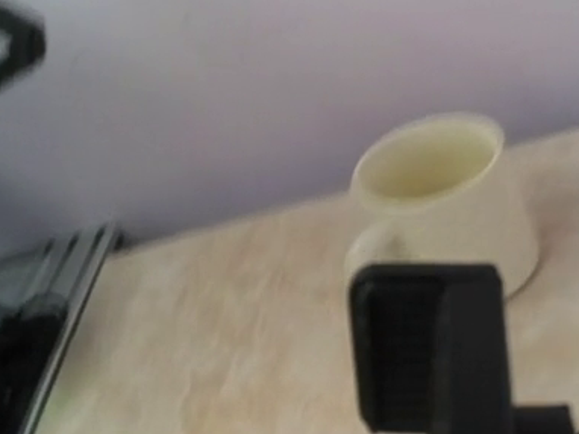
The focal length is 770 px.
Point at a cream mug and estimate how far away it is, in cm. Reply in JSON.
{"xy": [437, 181], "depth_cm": 49.1}
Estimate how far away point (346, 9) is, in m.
0.57
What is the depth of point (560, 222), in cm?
50.1
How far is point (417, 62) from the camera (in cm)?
59.7
